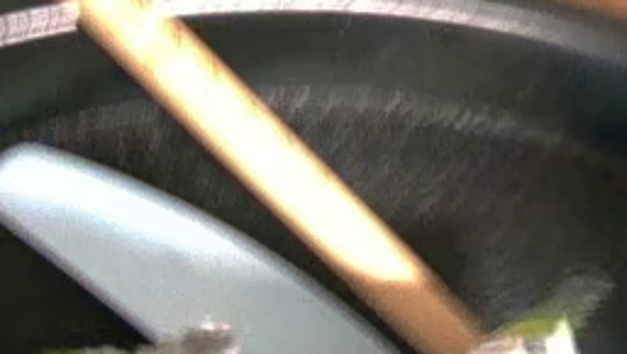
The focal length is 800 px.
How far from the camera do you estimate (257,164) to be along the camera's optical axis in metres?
0.114

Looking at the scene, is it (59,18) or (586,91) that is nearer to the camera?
(59,18)

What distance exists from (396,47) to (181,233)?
0.050m

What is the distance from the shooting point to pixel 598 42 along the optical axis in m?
0.144

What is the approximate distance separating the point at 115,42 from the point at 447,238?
6.5 cm

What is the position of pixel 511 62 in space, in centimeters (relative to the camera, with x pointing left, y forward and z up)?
(-3.5, 14.3, 2.0)

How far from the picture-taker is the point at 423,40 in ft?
0.454

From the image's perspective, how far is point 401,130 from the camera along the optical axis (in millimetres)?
144

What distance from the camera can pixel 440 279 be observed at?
13.6cm

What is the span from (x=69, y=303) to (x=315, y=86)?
0.179 feet

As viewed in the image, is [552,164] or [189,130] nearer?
[189,130]

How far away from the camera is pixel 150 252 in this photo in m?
0.118

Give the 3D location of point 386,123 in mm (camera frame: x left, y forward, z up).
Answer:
(-13, 143, 9)

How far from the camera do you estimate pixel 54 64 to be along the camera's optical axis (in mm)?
119

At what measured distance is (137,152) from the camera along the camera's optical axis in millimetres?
126

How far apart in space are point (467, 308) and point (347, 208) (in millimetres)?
35

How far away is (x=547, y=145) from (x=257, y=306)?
0.068m

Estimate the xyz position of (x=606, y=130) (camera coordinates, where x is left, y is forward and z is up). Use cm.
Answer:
(-5.6, 15.2, 0.9)

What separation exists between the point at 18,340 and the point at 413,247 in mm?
66

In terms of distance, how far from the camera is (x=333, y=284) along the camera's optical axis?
0.410ft
